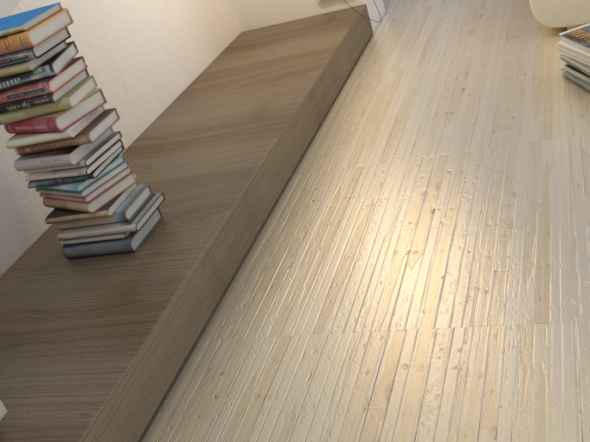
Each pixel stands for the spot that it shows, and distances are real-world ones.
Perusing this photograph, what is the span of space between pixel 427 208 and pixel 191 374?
0.85 metres

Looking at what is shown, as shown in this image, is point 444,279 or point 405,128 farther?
point 405,128

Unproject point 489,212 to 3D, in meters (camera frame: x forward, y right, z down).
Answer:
(2.13, 0.54, -0.02)

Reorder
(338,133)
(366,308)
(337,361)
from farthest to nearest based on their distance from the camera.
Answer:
(338,133)
(366,308)
(337,361)

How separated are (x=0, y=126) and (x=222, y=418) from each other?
1.27 m

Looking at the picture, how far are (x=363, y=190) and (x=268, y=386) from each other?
0.90 meters

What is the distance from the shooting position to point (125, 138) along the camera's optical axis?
9.91ft

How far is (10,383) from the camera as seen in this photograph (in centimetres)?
180

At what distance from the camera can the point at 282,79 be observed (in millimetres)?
3191

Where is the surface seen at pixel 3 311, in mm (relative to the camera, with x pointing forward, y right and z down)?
(2130, -816, 253)

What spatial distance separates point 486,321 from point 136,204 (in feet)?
3.50

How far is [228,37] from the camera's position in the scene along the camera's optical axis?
3976 mm

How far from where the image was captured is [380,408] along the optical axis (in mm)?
1602

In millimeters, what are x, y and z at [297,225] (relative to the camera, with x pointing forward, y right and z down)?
(2400, 8, 13)

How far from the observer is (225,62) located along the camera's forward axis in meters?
3.69

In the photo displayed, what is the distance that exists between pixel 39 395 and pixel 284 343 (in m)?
0.58

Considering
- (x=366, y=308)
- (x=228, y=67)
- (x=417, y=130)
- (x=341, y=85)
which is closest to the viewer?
(x=366, y=308)

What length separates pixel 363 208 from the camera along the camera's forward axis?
237cm

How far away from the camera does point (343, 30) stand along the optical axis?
3555 millimetres

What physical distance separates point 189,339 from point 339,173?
919 mm

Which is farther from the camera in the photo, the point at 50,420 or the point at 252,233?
the point at 252,233

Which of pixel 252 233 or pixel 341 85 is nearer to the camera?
pixel 252 233

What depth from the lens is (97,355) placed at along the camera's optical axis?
5.88 ft
